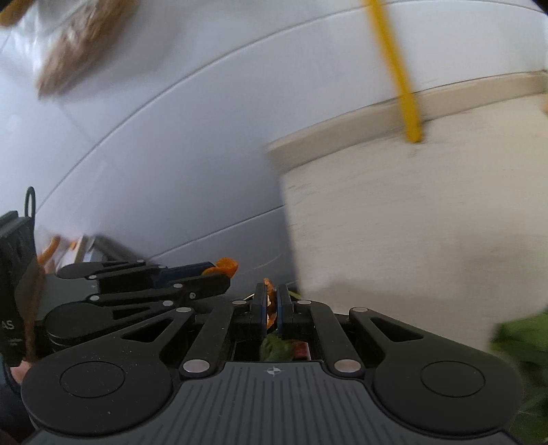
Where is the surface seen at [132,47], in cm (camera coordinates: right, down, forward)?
(-15.0, -19.5, 18.4)

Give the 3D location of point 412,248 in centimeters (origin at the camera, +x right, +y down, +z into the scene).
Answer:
(12.0, 1.4, 19.9)

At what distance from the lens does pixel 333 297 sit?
205 mm

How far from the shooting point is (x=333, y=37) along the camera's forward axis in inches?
8.12

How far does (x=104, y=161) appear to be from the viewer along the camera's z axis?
289 mm

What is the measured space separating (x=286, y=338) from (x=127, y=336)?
0.187 ft

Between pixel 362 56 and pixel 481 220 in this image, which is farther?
pixel 362 56

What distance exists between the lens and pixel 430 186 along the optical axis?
0.732 ft

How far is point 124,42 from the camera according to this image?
0.580 feet

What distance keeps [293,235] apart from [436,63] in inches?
11.32

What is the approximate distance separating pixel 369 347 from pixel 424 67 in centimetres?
32.8

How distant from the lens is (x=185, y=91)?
0.240 m

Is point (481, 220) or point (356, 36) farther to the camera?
point (356, 36)

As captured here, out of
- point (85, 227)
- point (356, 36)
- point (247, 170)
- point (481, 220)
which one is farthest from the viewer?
point (85, 227)

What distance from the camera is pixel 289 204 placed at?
11.33 inches

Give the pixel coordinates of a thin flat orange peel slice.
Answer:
[270,315]

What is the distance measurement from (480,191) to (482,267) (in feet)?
0.280

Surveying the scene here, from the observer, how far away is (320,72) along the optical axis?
9.43 inches
